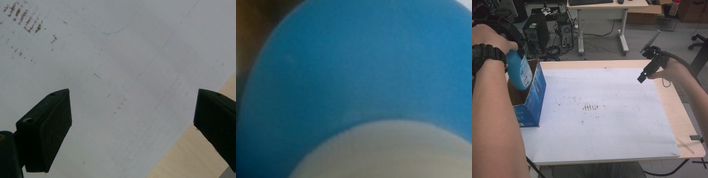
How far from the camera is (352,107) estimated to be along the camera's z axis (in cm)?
7.7

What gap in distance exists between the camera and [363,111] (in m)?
0.077

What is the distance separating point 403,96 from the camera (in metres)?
0.078

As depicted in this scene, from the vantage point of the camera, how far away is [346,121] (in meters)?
0.076

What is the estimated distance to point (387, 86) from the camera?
79mm
